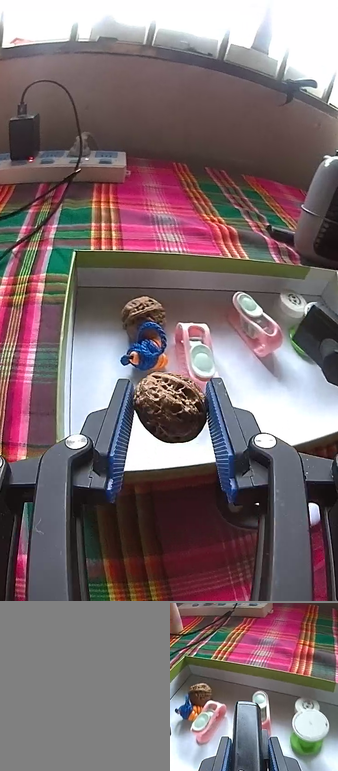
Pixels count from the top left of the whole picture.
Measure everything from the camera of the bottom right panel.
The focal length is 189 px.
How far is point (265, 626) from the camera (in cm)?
36.3
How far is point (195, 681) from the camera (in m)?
0.265
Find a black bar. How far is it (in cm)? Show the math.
Pixel: (247, 744)
Opposite edges: (231, 752), (264, 752)
Span in pixels = 264 - 231 = 33 px
Physical span: about 1.8 cm
Depth = focal length * physical span / span in pixels = 189 * 1.8 / 33 = 10.3 cm
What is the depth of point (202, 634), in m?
0.376
